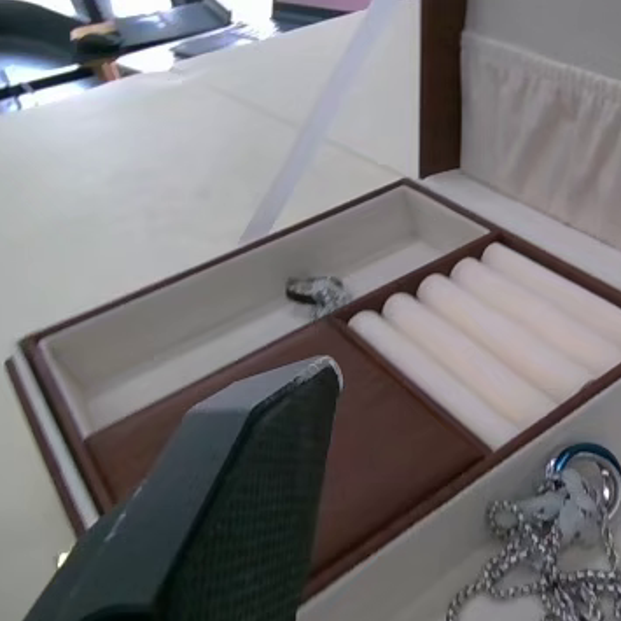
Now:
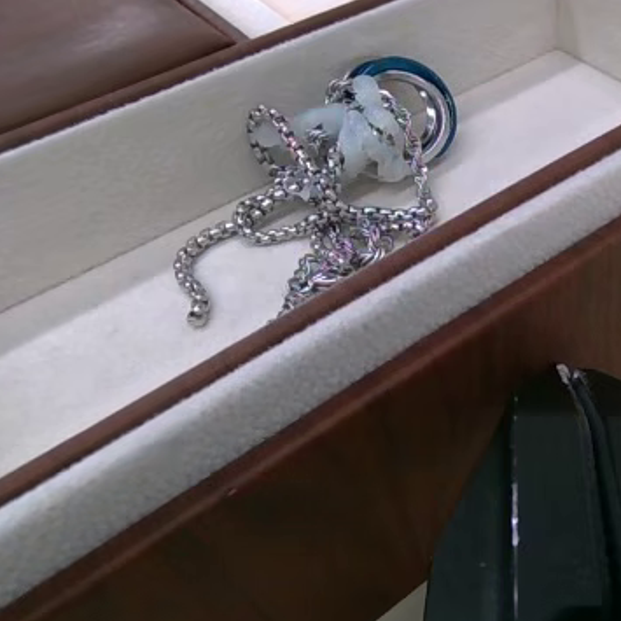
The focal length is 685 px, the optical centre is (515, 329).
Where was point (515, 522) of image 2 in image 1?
on the gripper
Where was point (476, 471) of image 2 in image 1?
on the gripper
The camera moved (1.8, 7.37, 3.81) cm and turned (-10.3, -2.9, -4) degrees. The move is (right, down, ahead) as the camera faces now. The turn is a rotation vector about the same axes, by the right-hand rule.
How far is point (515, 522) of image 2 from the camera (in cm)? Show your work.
In image 1: it moves with the camera, so can't triangulate
Depth by eye ≈ 6.4 cm
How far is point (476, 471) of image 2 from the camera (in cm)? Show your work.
In image 1: it moves with the camera, so can't triangulate
Depth by eye ≈ 7.8 cm
